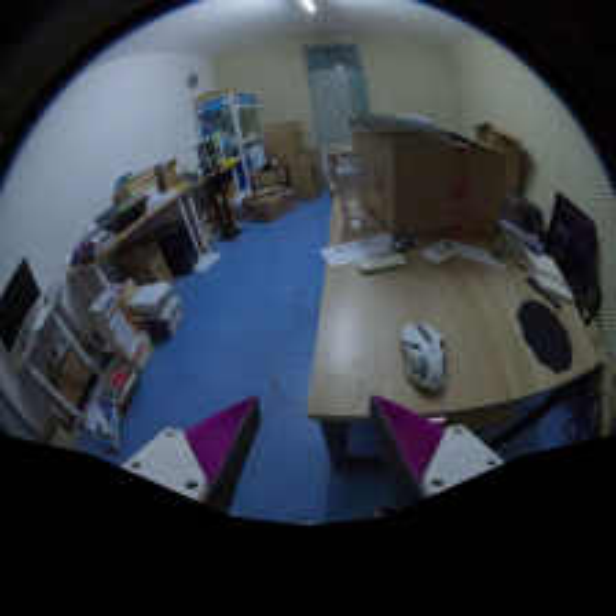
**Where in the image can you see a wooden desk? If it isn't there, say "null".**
(386, 317)

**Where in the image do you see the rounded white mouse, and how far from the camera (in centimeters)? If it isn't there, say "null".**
(424, 356), 31 cm

